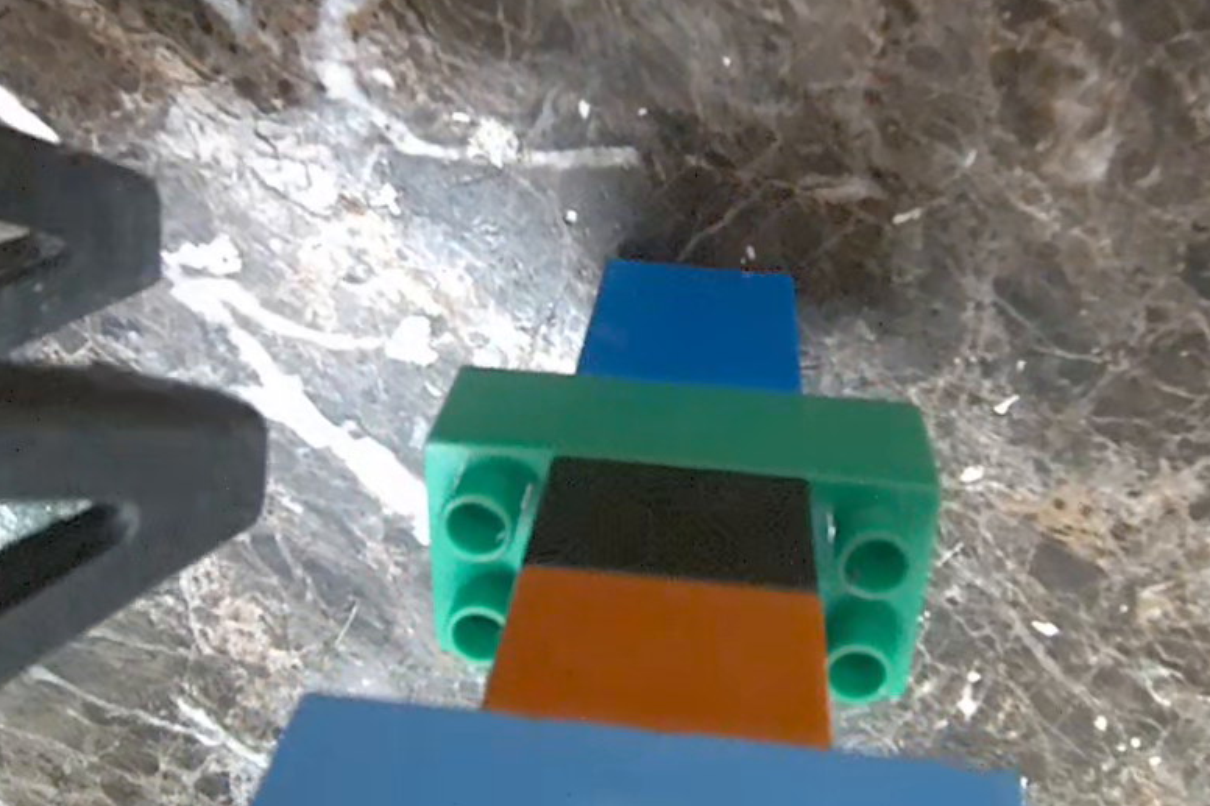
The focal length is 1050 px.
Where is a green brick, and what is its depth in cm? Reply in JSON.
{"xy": [853, 446], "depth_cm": 13.1}
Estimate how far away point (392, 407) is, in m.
0.20
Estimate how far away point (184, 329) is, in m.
0.20
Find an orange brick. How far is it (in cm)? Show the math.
Position in the image: (626, 647)
Endpoints: (503, 637), (825, 670)
Apparent span = √((825 − 503)² + (670 − 637)²) = 324 px
Real span ≈ 3.2 cm
Depth = focal length × real span / apparent span = 1050 × 3.2 / 324 = 10.4 cm
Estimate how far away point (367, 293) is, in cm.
19.1
